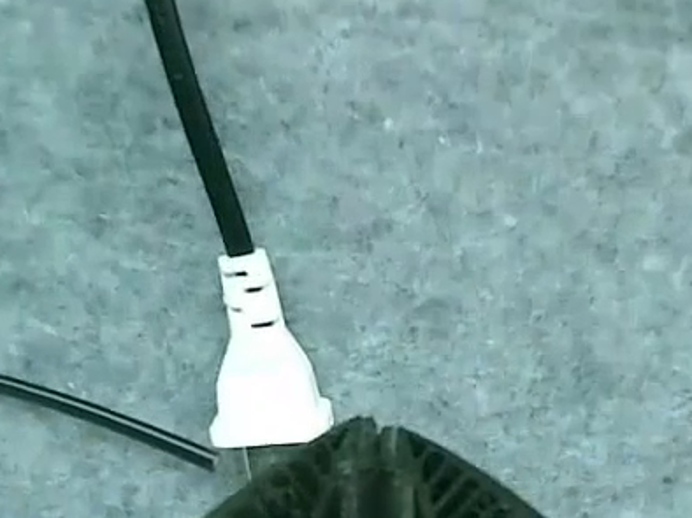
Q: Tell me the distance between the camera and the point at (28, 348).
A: 17.2 cm.
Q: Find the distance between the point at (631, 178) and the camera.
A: 15.5 cm.
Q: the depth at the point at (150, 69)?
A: 16.1 cm.
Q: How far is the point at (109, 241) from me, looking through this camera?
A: 16.7 cm.
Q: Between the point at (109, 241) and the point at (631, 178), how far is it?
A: 10.5 cm.
